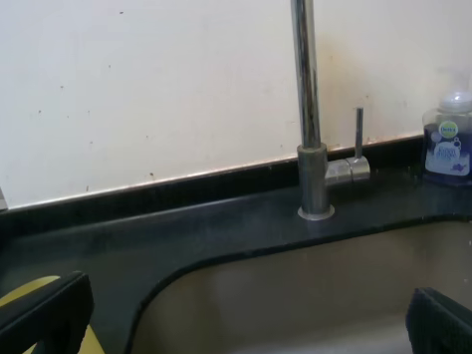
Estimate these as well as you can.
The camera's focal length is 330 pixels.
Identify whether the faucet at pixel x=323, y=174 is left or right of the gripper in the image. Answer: Right, as far as I can tell.
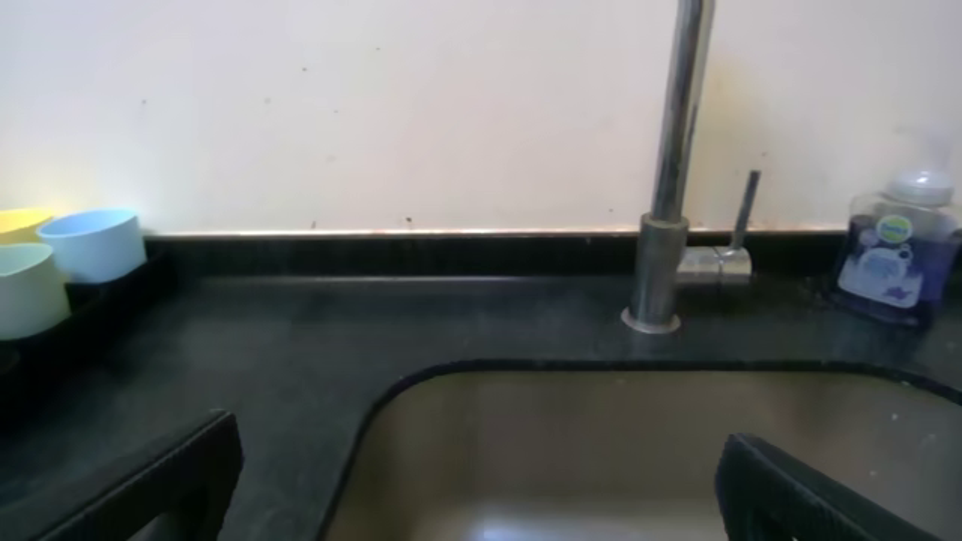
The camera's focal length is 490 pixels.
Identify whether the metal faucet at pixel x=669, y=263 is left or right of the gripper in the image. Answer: Right, as far as I can tell.
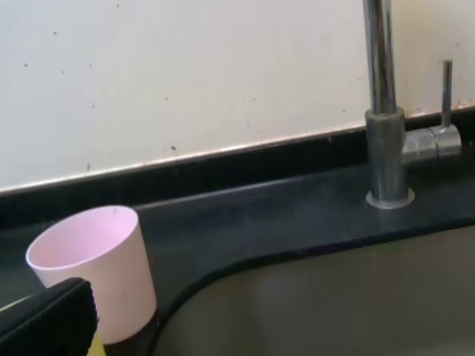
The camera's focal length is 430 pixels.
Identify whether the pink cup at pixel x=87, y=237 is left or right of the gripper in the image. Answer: Left, as far as I can tell.
